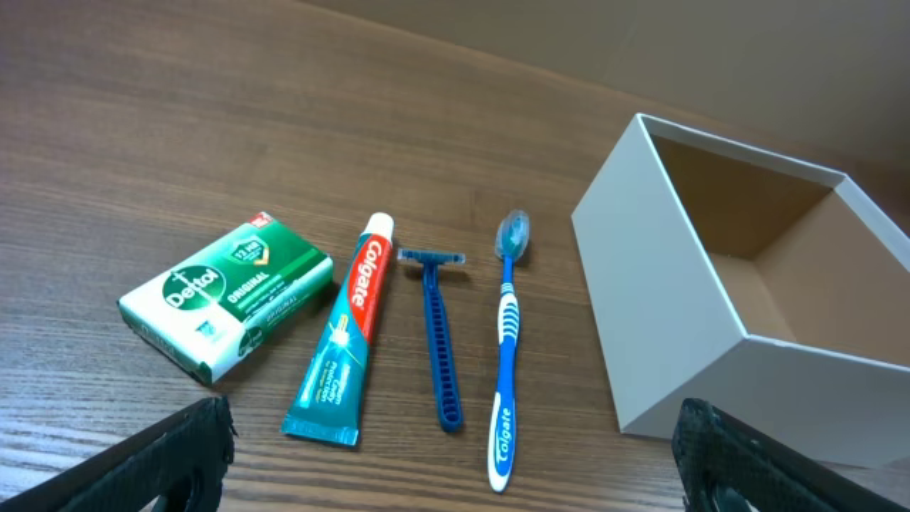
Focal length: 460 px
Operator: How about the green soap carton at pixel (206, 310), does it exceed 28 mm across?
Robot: yes
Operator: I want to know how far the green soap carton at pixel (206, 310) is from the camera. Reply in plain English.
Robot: About 214 mm.
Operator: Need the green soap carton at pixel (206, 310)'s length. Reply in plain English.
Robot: I'd guess 85 mm.
